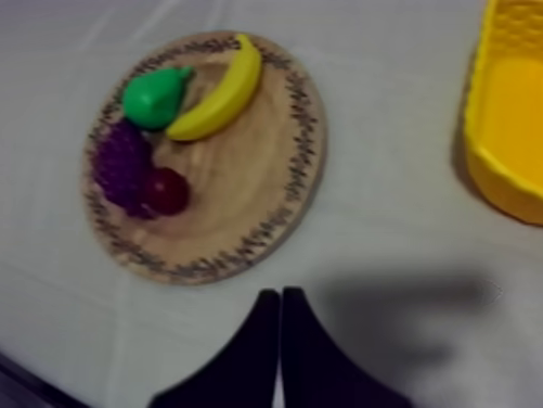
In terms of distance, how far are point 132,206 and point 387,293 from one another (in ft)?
0.911

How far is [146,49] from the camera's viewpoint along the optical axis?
54.5 cm

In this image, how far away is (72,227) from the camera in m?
0.497

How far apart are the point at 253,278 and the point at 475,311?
222 millimetres

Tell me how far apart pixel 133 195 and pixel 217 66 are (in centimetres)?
18.8

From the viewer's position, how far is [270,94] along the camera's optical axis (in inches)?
18.18

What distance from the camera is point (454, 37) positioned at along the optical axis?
439mm

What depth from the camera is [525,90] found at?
39.9 centimetres

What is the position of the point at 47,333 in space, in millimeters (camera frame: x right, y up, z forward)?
(-288, -163, 464)

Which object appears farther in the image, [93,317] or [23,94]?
[23,94]

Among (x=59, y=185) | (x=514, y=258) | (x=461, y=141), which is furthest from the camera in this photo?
(x=59, y=185)

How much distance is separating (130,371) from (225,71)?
14.40 inches

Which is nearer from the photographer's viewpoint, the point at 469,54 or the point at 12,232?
the point at 469,54

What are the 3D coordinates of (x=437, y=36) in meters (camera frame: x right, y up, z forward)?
(0.194, 0.200, 0.444)

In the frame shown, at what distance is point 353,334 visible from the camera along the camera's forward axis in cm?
38.1

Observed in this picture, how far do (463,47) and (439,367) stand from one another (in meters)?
0.354

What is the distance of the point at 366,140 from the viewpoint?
0.429 meters

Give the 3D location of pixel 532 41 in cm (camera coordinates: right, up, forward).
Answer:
(28.8, 18.3, 37.8)

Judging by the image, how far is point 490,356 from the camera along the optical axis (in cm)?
34.1

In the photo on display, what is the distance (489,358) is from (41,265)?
53.7 centimetres

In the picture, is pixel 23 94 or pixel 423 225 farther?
pixel 23 94

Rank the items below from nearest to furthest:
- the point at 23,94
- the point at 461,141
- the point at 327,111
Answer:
the point at 461,141 < the point at 327,111 < the point at 23,94

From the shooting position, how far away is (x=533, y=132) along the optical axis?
0.385m
